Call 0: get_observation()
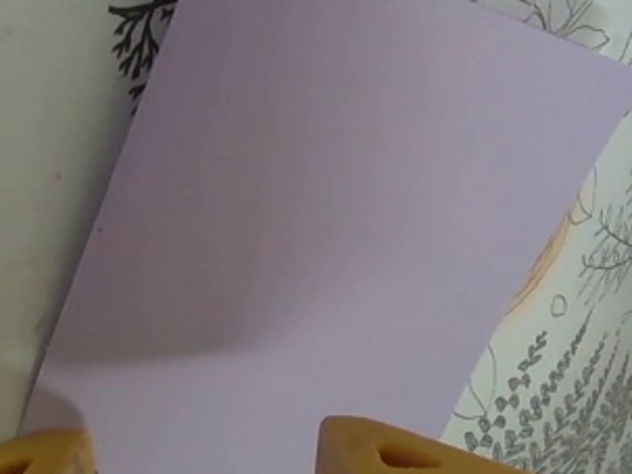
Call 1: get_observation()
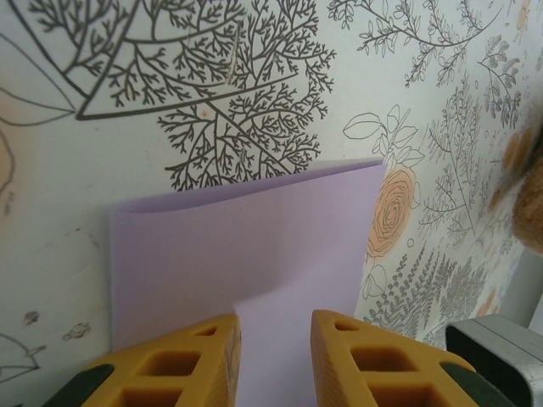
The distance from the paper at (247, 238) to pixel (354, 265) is 6.1 centimeters.
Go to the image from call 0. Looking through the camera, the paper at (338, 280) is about 11.5 centimeters away.
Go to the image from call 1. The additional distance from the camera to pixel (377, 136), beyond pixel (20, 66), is 6.9 centimeters.
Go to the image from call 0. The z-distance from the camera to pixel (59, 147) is 7.4 centimeters.
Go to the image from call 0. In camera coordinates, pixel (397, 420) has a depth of 14.7 centimeters.
